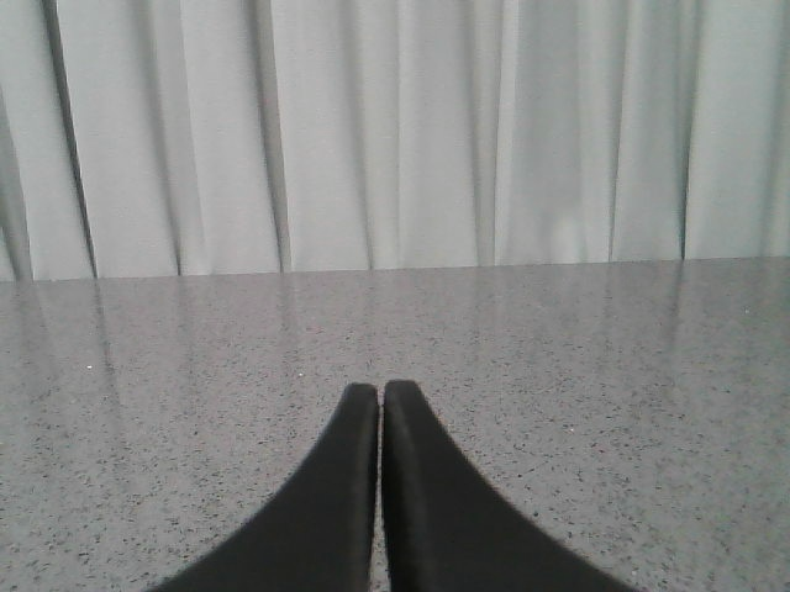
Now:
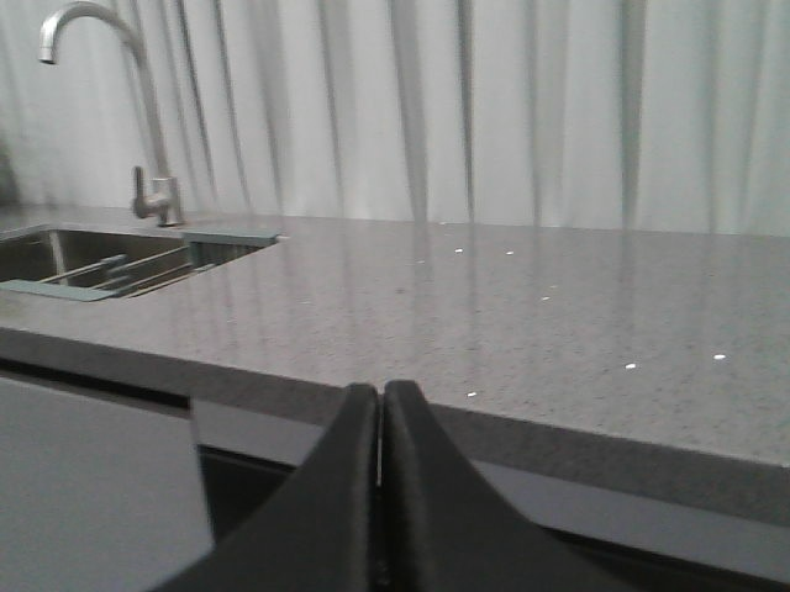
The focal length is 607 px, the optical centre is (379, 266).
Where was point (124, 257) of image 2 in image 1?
out of view
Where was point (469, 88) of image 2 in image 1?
[63, 110]
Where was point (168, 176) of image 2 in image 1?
out of view
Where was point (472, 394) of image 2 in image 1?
out of view
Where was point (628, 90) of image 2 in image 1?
[262, 116]
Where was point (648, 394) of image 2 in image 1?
out of view
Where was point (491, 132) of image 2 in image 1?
[100, 168]
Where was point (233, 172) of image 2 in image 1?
out of view
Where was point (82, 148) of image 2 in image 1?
out of view
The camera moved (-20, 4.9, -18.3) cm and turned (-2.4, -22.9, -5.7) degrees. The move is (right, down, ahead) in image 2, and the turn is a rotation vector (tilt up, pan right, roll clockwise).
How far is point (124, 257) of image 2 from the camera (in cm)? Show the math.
Match in image 1: out of view, so can't triangulate
Estimated depth ≈ 118.3 cm
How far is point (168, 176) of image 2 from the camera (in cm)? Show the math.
Match in image 1: out of view, so can't triangulate
Estimated depth ≈ 122.6 cm
